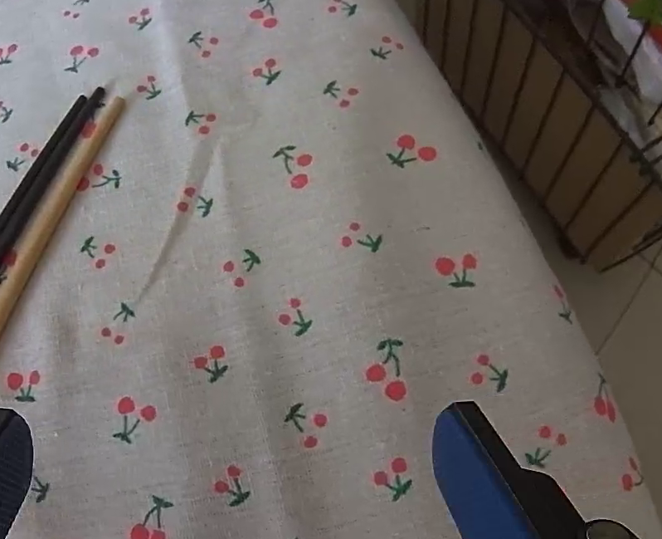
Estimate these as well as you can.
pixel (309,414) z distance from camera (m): 0.184
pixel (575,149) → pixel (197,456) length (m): 0.337
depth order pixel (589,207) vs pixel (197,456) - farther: pixel (589,207)
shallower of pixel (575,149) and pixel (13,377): pixel (13,377)
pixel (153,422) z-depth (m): 0.184
